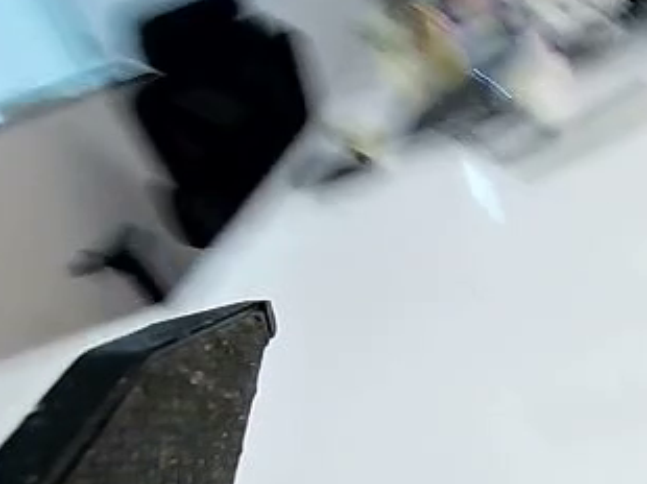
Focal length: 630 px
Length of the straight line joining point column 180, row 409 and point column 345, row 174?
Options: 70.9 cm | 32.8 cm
70.9 cm
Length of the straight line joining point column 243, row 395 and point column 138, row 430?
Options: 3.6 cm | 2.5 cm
2.5 cm
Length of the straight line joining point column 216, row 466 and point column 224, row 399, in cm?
0.8 cm
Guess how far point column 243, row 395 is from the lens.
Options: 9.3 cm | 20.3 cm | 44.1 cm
9.3 cm
